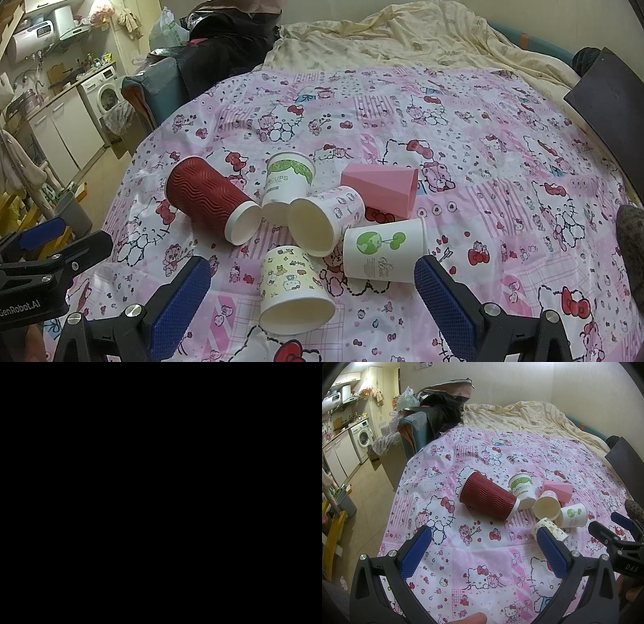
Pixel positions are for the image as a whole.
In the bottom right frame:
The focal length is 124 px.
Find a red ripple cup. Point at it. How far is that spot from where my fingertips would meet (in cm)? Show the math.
Where the fingertips would meet: pixel (483, 523), depth ≈ 13.1 cm
Red ripple cup: pixel (488, 496), depth ≈ 26.6 cm
Forward = object depth - fingertip depth = 26.6 - 13.1 = 13.5 cm
Right of the fingertips ≈ 0.9 cm
Down from the fingertips ≈ -2.4 cm
Distance = sqrt(forward^2 + right^2 + down^2) = sqrt(13.5^2 + 0.9^2 + (-2.4)^2) = 13.7 cm
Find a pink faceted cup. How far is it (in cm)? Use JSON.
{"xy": [557, 490], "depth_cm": 32.3}
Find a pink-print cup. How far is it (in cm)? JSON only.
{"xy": [547, 505], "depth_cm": 27.1}
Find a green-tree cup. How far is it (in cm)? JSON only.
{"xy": [573, 516], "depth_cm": 24.5}
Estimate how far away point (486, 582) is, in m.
0.19
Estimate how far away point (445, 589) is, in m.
0.16
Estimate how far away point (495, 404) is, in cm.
130.0
